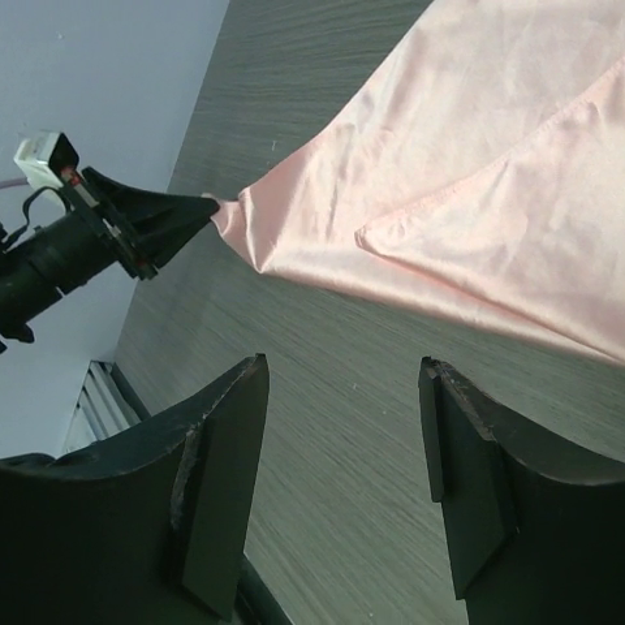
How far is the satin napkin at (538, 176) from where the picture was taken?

It's roughly 28.6 cm from the lens.

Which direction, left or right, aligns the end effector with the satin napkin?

From what I can see, right.

